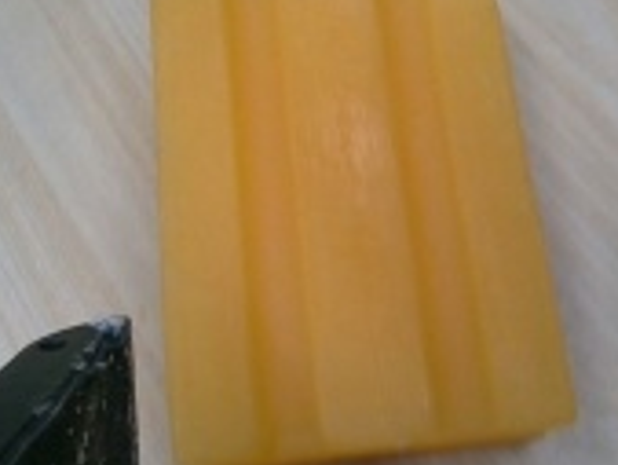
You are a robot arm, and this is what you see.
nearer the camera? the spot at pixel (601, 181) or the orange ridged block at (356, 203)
The orange ridged block at (356, 203).
